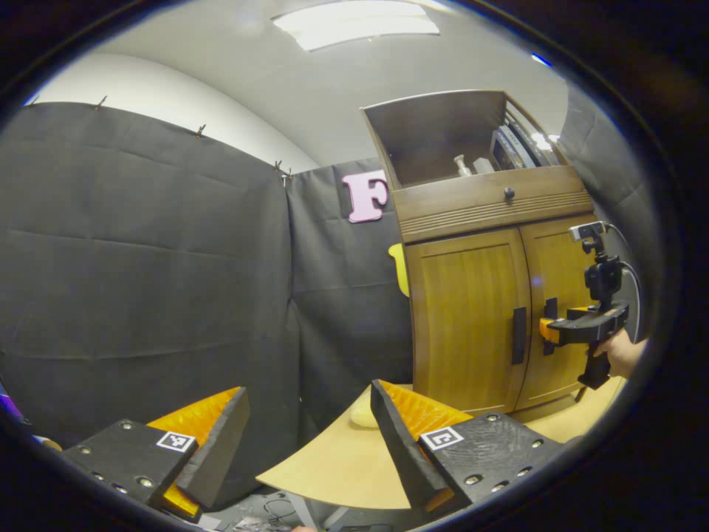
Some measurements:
farther target (the spot at x=343, y=284, the spot at x=206, y=414) = spot at x=343, y=284
measured depth of the spot at x=195, y=263 (centimetres) = 46.1
measured distance the spot at x=319, y=357 to the spot at x=344, y=273 (centimetres) = 31.1
the spot at x=344, y=273 z distance from camera (centimetres) = 68.8
viewer distance to the spot at x=354, y=292 (centimetres) = 67.9
range to the spot at x=319, y=357 (centimetres) = 69.2
the spot at x=354, y=292–the spot at x=343, y=284 distance (centimetres) = 4.2
